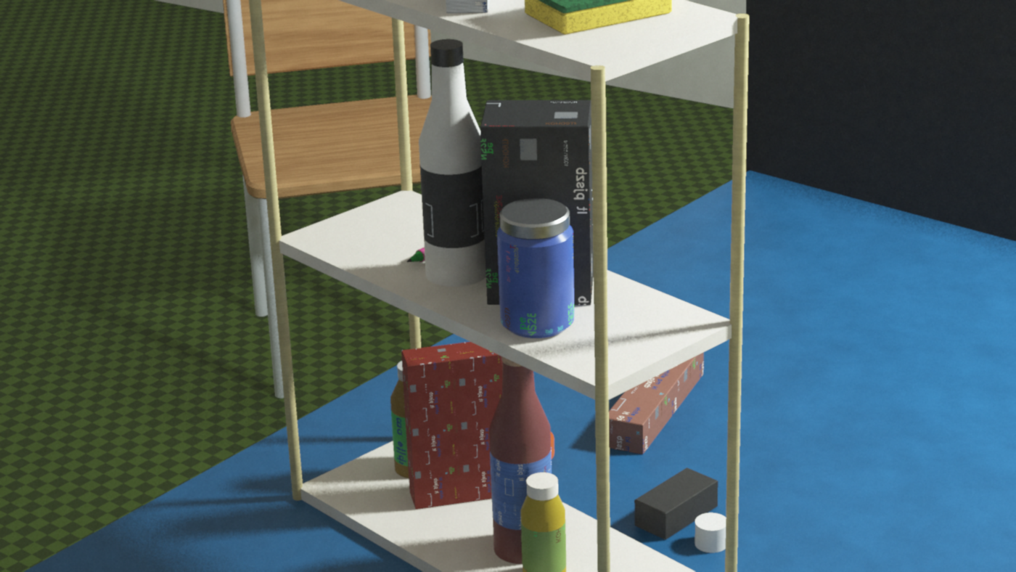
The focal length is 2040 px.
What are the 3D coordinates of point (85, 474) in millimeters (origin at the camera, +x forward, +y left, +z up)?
(3834, 793, -354)

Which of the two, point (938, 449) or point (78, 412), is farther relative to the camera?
point (78, 412)

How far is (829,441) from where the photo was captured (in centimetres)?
225.1

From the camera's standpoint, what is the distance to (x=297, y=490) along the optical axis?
216.8cm

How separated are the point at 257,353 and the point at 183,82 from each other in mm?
1737

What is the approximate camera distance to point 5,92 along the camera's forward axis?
575.7 centimetres

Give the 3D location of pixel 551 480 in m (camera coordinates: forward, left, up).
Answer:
(1.957, -0.042, -0.186)

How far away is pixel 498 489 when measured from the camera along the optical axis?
1999 mm

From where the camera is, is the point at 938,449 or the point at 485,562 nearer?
the point at 485,562

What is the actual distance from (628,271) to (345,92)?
311.3 centimetres

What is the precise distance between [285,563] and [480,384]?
26.8cm

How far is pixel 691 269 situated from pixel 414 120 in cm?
159.9

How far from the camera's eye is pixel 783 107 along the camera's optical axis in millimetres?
2881

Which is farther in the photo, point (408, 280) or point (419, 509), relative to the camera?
point (419, 509)

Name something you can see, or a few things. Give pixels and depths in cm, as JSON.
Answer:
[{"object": "bottle", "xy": [543, 526], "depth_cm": 195.4}, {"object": "jar", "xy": [535, 268], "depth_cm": 179.5}]

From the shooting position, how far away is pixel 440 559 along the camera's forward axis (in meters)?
2.038

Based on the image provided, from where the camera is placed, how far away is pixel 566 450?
2252mm

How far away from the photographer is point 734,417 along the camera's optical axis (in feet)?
6.183
